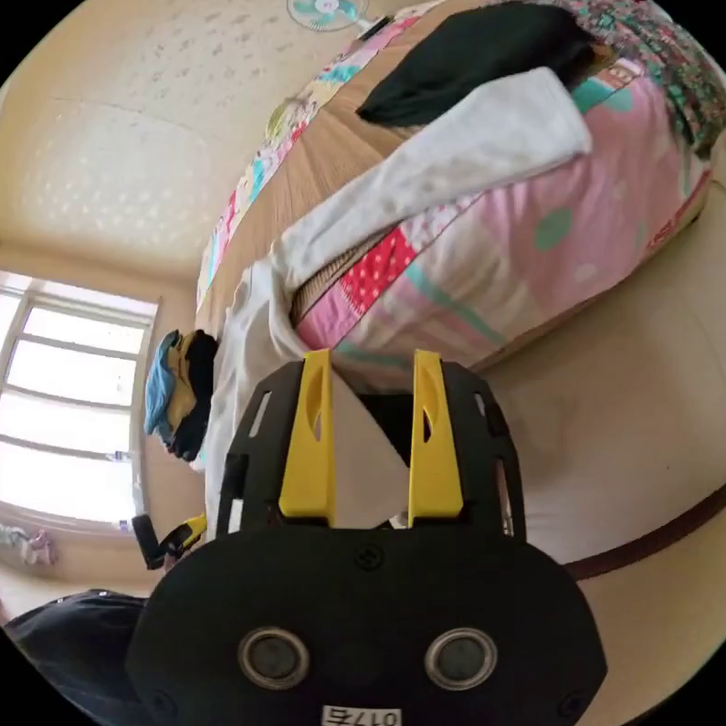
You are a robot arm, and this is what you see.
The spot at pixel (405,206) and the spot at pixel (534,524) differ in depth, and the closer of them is the spot at pixel (405,206).
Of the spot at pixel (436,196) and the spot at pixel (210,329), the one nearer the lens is the spot at pixel (436,196).
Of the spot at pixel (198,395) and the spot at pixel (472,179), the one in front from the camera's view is the spot at pixel (472,179).
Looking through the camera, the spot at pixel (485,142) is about 7.9 inches away.
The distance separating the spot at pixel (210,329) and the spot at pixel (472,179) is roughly 44.8 inches.
